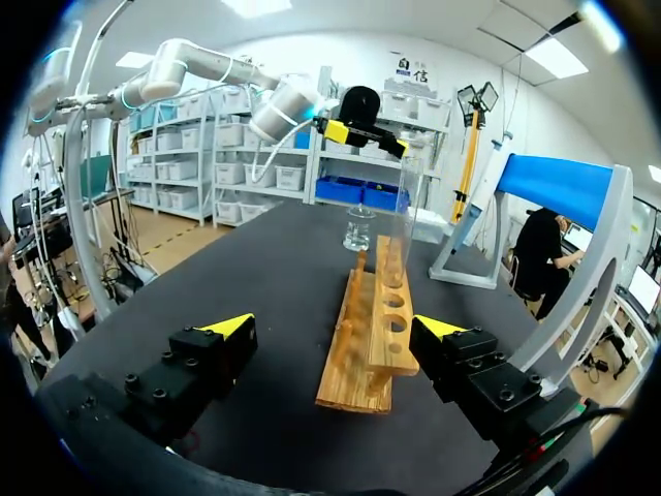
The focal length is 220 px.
Input: Who's closer to the camera, the point at (514, 192) or the point at (334, 188)?
Output: point at (514, 192)
Input: Give me the range from the camera to the point at (218, 145). Measure in mm. No need to be exact.
Output: 1924
Input: Is the point at (504, 177) nearer than 500 mm to the camera or not?
Output: Yep.
Input: From where the camera stands, is the point at (333, 254) or the point at (510, 146) closer?
Output: point at (510, 146)
Input: Find the depth of the point at (161, 229). Measure in mm. No need to be exact.
Output: 2075
Input: distance the point at (504, 177) and the point at (161, 229)
Measure in mm. No need to be exact.
Output: 3024
Input: Measure the straight-line distance from the point at (218, 145) to the point at (334, 188). Measure in mm. No need to be exact.
Output: 1358
